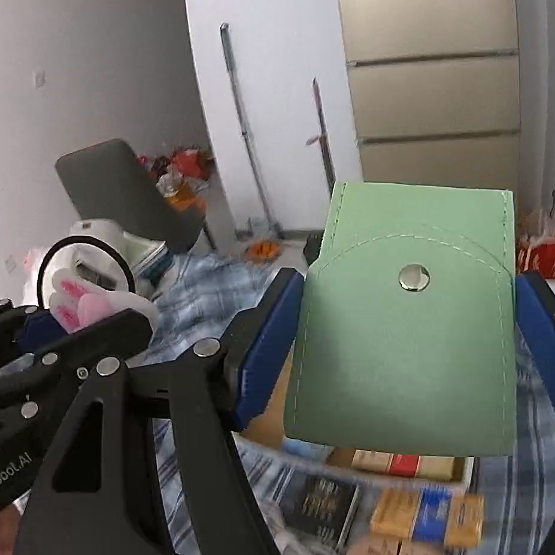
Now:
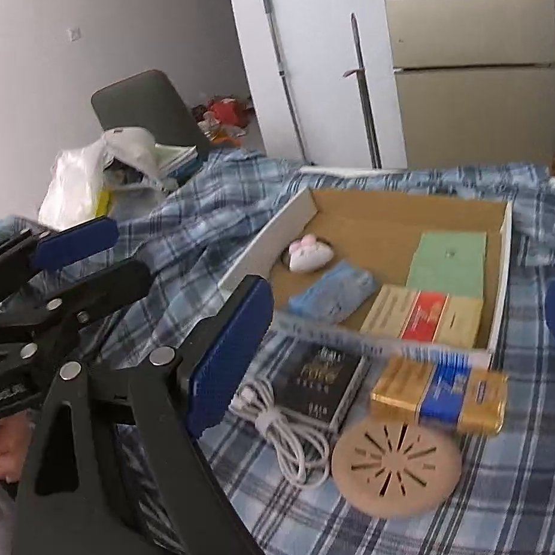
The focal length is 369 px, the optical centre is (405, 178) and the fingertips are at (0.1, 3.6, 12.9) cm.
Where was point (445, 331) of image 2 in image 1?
[426, 464]
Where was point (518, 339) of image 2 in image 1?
[490, 466]
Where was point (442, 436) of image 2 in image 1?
[431, 549]
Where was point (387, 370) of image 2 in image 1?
[381, 501]
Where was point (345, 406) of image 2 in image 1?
[348, 523]
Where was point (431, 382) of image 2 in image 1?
[419, 509]
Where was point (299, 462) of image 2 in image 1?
out of view
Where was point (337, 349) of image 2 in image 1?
[333, 481]
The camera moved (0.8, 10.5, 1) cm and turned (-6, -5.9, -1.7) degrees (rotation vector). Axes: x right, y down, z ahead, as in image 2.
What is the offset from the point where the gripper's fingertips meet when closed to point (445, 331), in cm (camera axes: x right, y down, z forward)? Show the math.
Same point in image 1: (426, 464)
Lens distortion: too large to triangulate
Depth ≈ 25.8 cm
Right of the camera ≈ 2.9 cm
Down from the camera ≈ 11.5 cm
From the fingertips = (right, down, depth) - fingertips = (2.9, 11.5, 25.8) - (0.1, 3.6, 12.9) = (2.8, 7.9, 12.9) cm
If I closed now, would that point be between the fingertips? no
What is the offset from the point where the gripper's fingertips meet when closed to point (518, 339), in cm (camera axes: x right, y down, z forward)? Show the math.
Same point in image 1: (490, 466)
Lens distortion: too large to triangulate
Depth ≈ 27.1 cm
Right of the camera ≈ 9.2 cm
Down from the camera ≈ 13.2 cm
From the fingertips = (right, down, depth) - fingertips = (9.2, 13.2, 27.1) - (0.1, 3.6, 12.9) = (9.1, 9.6, 14.2) cm
If I closed now, would that point be between the fingertips? no
